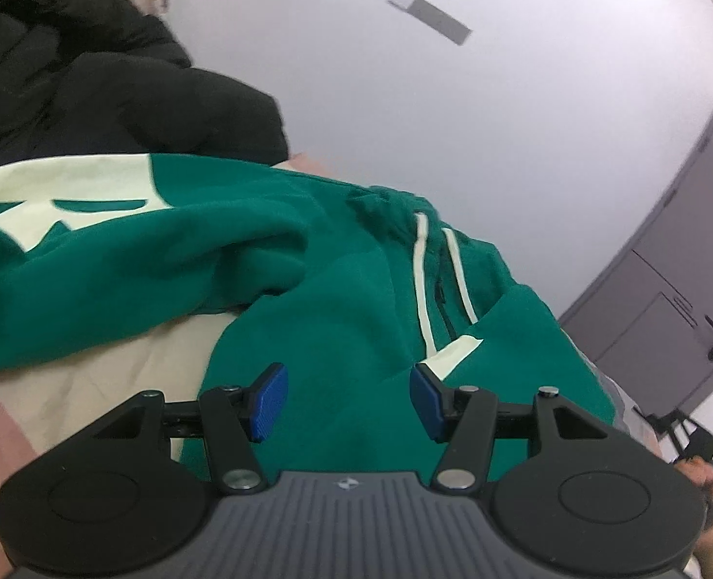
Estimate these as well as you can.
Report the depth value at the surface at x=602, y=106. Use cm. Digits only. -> 117.4
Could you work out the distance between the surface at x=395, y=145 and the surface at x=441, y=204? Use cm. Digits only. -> 32.5
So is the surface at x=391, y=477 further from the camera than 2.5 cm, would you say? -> Yes.
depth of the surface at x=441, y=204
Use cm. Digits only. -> 154.2
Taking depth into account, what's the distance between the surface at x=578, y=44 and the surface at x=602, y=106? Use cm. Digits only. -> 29.4
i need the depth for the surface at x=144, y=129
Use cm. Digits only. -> 29.7
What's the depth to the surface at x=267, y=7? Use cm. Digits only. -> 118.4
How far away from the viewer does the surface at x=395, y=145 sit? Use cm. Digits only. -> 144.3
